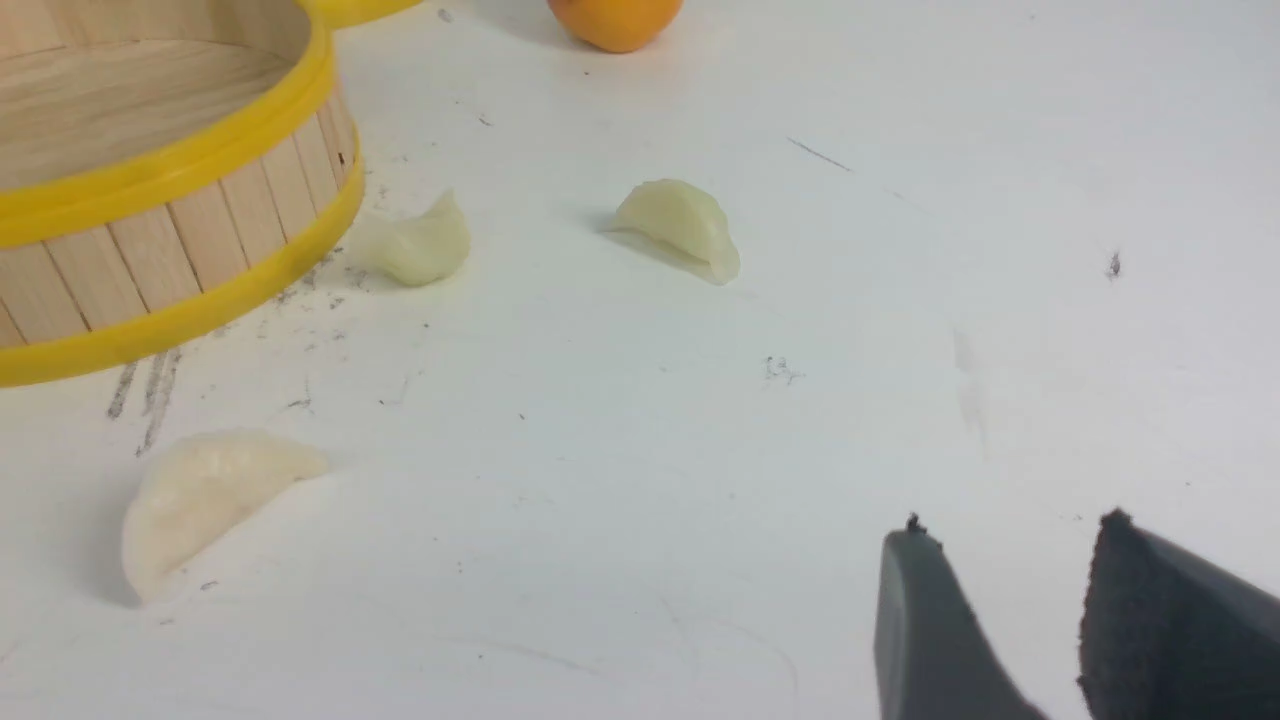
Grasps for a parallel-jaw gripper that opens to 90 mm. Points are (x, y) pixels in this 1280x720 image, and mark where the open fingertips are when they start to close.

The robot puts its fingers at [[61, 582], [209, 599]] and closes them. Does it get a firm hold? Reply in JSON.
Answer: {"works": false, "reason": "slips"}

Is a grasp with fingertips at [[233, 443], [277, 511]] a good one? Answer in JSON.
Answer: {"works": true}

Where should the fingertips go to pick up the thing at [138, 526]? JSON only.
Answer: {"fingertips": [[151, 452], [288, 542]]}

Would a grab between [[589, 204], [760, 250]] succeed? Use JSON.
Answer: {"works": true}

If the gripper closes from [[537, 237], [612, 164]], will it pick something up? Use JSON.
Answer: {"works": false, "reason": "misses"}

